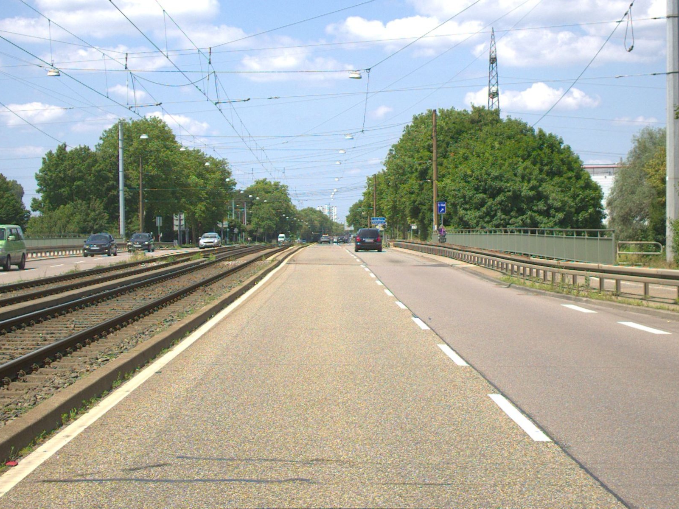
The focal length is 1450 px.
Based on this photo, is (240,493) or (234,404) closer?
(240,493)

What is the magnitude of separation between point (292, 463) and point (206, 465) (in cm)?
56

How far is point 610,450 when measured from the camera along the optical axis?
9.95 meters

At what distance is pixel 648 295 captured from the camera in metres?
31.4

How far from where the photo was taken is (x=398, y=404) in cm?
1243

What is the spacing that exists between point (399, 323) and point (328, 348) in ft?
16.5

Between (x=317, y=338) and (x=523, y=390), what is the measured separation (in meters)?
6.14

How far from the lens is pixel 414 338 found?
19.7m

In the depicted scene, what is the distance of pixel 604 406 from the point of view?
12.5 metres

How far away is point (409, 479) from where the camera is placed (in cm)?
875

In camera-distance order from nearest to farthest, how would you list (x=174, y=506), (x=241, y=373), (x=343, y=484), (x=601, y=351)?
(x=174, y=506), (x=343, y=484), (x=241, y=373), (x=601, y=351)

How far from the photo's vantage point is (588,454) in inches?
386

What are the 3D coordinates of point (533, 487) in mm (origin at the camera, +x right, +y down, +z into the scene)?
(1135, 1353, 8521)

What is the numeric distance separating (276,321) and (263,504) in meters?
15.6

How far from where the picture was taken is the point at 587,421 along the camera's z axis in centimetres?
1152

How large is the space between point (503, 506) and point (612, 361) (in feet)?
30.5

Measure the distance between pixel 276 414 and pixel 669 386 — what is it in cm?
454

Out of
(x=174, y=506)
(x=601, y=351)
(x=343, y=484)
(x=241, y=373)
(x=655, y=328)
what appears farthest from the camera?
(x=655, y=328)

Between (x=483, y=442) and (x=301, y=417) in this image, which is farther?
(x=301, y=417)

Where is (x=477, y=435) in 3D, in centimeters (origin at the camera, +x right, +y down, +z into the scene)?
(100, 131, 1056)

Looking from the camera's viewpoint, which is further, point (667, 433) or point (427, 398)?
point (427, 398)

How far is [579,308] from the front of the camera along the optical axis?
28653 mm

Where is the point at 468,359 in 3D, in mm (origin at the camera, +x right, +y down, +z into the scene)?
(1499, 1212, 16932)
